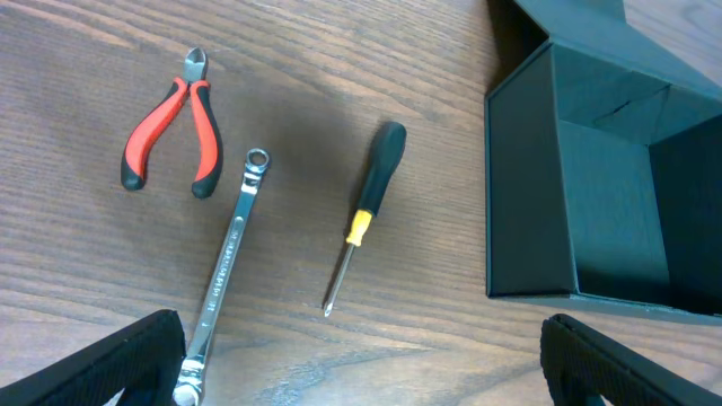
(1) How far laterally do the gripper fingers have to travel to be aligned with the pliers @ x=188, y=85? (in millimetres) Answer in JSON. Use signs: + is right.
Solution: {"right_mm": -119}
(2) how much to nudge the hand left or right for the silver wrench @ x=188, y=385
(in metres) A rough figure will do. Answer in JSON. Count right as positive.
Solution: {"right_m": -0.10}
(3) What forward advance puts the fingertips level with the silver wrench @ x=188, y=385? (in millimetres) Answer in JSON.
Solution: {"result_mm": 68}
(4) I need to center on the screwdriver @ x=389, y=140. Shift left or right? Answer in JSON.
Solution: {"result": "right"}
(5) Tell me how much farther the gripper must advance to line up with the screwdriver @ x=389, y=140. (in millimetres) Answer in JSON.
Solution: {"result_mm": 194}
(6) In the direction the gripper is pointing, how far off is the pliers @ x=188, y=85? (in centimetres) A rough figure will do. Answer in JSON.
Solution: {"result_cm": 19}
